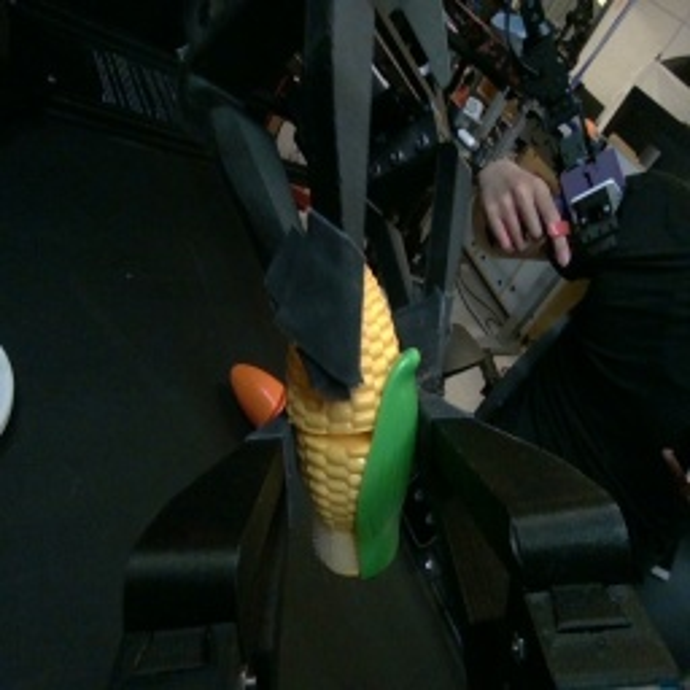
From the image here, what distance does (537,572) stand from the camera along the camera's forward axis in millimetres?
71

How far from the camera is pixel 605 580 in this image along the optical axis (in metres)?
0.07

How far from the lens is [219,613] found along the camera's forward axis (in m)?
0.07

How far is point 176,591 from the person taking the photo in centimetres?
6.9
